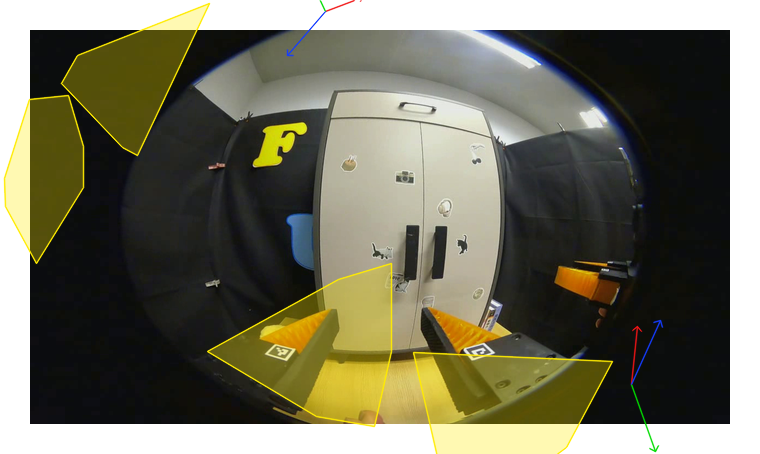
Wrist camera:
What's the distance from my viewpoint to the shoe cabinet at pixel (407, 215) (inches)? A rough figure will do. 16 in
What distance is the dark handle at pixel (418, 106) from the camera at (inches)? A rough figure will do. 16 in
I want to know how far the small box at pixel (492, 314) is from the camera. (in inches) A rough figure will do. 19 in
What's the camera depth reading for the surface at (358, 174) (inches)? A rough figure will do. 15 in
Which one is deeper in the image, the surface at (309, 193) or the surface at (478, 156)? the surface at (309, 193)
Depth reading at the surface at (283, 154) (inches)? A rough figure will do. 31 in
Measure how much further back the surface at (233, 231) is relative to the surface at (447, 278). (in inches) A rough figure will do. 11 in
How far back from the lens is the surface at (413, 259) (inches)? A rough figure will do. 15 in
